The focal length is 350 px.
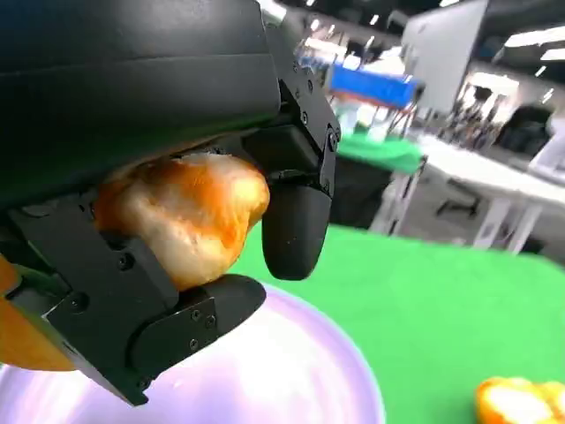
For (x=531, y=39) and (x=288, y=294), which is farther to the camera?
(x=531, y=39)

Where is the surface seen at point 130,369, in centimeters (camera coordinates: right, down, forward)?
(-3.4, 3.4, 7.5)

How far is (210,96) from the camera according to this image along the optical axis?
0.231ft

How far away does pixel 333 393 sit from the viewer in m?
0.218

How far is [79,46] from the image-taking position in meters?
0.054

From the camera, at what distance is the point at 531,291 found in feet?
1.465

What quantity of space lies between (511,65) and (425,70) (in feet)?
11.900

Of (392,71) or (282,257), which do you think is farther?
(392,71)

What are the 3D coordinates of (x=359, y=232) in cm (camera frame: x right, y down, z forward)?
(10.5, 2.8, 50.6)

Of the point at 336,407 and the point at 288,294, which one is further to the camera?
the point at 288,294

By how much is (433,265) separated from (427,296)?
0.092 m

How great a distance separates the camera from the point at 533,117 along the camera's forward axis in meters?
2.589

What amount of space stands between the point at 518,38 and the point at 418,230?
3161 millimetres

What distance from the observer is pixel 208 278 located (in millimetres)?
93

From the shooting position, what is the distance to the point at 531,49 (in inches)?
153.75

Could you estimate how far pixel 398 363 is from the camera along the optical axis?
26.7 centimetres

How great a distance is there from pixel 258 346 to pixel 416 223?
2390 mm

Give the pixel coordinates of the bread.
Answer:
(181,213)
